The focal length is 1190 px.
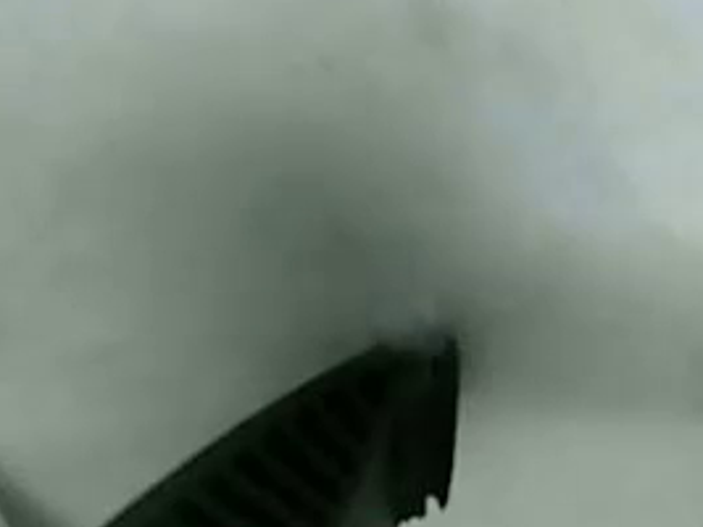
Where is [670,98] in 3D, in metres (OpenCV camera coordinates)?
(0.029, -0.015, 0.105)

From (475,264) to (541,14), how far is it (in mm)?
32

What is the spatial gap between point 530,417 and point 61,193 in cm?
5.9

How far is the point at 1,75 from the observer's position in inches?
4.38

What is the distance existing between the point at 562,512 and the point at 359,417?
0.046 metres

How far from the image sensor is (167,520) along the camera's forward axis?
0.100 metres

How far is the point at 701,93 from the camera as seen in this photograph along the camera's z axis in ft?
0.342

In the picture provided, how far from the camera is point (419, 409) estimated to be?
0.421 feet

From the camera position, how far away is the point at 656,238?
0.117 meters

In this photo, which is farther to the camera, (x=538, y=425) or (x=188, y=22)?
(x=538, y=425)

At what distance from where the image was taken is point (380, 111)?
110 mm

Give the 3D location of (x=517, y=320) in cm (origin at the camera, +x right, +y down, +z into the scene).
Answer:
(1.8, 0.6, 12.8)

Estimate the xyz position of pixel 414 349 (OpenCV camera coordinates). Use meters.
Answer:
(0.007, 0.009, 0.131)

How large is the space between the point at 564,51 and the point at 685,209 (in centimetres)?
2.3

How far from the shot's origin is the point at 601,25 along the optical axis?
10.0 centimetres

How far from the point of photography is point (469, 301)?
12.7 centimetres

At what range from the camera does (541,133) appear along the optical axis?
0.109 metres
